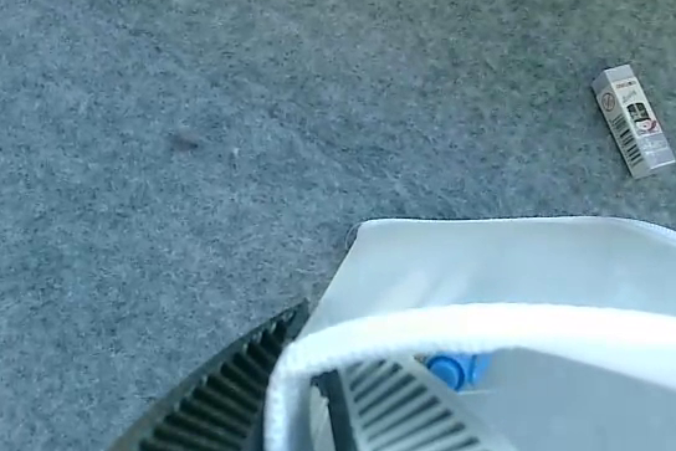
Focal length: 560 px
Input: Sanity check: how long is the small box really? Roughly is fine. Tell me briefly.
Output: Somewhere around 6 cm.
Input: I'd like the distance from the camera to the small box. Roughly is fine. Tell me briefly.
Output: Close to 29 cm.
